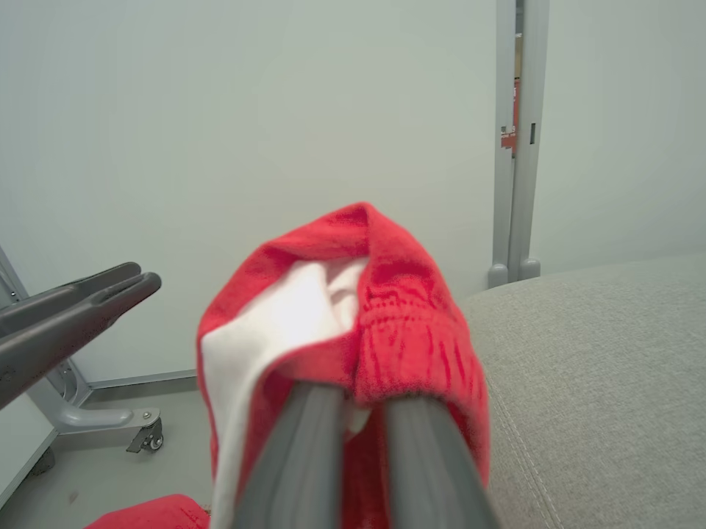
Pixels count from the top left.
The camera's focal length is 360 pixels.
Let me check the distance from the surface at (x=245, y=243) to the surface at (x=590, y=91). (in millimeters) 663 millimeters
distance from the surface at (x=276, y=145) to the surface at (x=646, y=502) (millimeters)? 619 millimeters
Is the surface at (x=590, y=91) further away from the camera than the surface at (x=515, y=394)? yes
camera to the surface at (x=276, y=145) distance pls
(in millimeters) 617 millimeters
Checking: how far is the surface at (x=79, y=73) from my camera right now (millimeters)? 549 millimeters
What is the Euclidean distance between the surface at (x=79, y=73) and the surface at (x=515, y=394) (millimeters)? 747 millimeters
i need the depth for the surface at (x=245, y=243)
(in millimeters) 690 millimeters
Who's farther from the camera here, the surface at (x=646, y=502) or the surface at (x=610, y=270)? the surface at (x=610, y=270)
